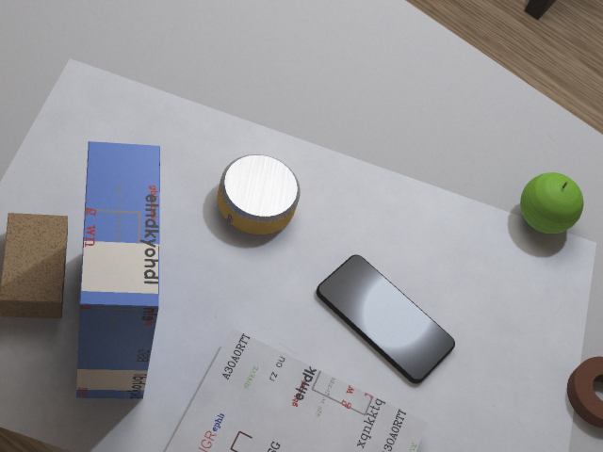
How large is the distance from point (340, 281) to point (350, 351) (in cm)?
7.7

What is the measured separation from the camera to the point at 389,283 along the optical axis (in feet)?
3.536

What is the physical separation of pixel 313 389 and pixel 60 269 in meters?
0.267

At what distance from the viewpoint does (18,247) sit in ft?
3.237

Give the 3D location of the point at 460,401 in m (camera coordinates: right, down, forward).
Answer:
(0.159, 0.176, 1.031)

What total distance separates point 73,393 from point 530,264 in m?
0.511

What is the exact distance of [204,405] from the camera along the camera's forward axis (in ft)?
3.131

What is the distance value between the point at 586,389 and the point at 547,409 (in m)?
0.044

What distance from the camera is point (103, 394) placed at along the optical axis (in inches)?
37.42

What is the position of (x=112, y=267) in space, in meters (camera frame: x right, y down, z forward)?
(-0.150, 0.033, 0.819)

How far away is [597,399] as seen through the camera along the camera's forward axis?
1041 mm

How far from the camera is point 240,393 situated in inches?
38.10

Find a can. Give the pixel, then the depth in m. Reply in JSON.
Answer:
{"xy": [258, 194], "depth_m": 1.072}

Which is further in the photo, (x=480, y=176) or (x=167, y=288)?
(x=480, y=176)

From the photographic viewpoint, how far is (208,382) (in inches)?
38.07

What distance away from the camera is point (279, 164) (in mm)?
1098

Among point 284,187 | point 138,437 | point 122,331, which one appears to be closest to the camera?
point 122,331

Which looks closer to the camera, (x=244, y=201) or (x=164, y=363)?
(x=164, y=363)
